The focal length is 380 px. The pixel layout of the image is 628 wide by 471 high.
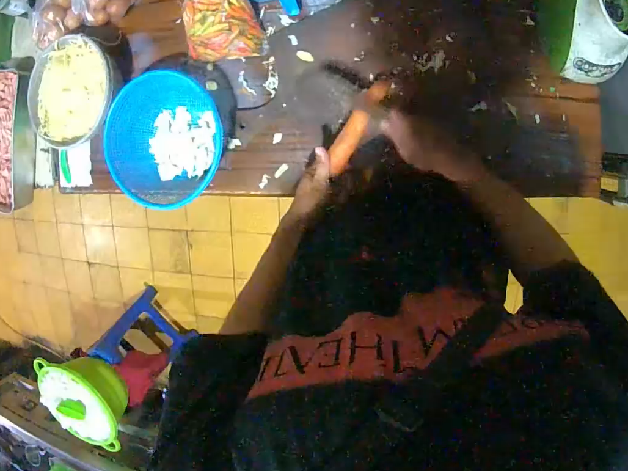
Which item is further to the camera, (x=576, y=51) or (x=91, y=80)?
(x=91, y=80)

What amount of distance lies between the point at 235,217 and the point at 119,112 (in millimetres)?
923

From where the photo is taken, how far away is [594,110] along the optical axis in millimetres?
565

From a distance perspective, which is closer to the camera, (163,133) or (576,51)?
(576,51)

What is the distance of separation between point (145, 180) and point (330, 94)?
0.367 meters

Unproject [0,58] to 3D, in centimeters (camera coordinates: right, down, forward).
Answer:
(-76.5, -42.1, 61.1)

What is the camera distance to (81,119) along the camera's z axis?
1.906 ft

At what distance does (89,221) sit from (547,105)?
1813 mm

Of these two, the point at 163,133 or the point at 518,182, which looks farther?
the point at 163,133

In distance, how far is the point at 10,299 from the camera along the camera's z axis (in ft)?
6.056

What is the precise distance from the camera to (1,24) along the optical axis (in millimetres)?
562

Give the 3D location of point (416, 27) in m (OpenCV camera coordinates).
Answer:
(0.187, -0.344, 0.555)

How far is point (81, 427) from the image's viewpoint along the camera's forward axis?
1.042 meters

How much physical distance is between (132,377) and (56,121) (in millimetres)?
964

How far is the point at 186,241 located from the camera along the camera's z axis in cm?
151.5

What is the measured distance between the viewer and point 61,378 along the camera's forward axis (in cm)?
98.2

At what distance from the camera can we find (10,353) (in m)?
1.649

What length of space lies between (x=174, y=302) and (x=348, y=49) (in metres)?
1.392

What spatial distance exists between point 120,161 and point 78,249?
4.285 ft

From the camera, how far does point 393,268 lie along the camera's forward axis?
44.0 centimetres

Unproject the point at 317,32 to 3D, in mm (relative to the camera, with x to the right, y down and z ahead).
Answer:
(14, -343, 578)
